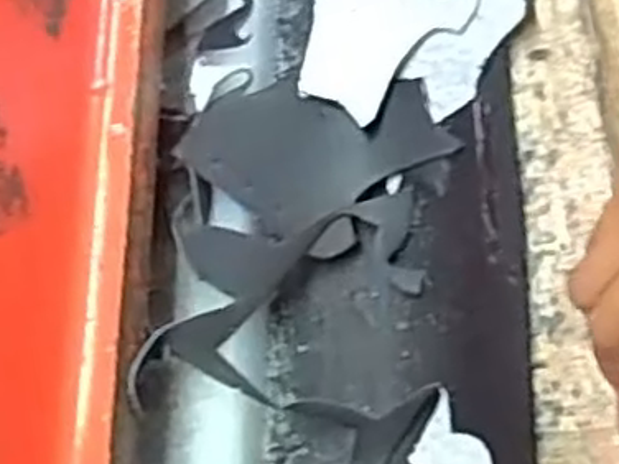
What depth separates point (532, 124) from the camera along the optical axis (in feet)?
1.695

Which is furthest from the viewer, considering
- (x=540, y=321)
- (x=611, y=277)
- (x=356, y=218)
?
(x=356, y=218)

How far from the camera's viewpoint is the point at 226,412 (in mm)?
524

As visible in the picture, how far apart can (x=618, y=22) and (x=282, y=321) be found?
0.230 meters

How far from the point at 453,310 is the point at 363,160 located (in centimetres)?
9.5

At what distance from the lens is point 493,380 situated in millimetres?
488

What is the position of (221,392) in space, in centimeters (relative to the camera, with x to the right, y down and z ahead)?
(-4.4, 8.0, 52.8)

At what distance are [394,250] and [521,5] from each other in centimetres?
14.1

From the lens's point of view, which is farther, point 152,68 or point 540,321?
point 152,68

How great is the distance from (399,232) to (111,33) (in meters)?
0.186

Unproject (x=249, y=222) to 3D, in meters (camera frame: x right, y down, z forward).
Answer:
(-0.032, -0.005, 0.548)

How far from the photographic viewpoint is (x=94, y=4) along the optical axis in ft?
1.802

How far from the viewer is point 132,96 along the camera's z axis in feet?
1.754

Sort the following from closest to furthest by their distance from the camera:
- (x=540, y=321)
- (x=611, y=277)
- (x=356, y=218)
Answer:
(x=611, y=277) → (x=540, y=321) → (x=356, y=218)

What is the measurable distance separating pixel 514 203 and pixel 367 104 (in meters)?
0.104

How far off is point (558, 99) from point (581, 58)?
23mm

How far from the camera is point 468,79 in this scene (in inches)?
21.09

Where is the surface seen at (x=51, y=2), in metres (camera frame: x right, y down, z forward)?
(-0.131, -0.116, 0.510)

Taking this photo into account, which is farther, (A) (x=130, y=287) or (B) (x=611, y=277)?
(A) (x=130, y=287)

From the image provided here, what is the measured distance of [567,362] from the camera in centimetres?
47.7

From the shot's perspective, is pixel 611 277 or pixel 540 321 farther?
pixel 540 321

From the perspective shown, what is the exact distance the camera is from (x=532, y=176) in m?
0.509

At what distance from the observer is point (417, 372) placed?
51.4 cm
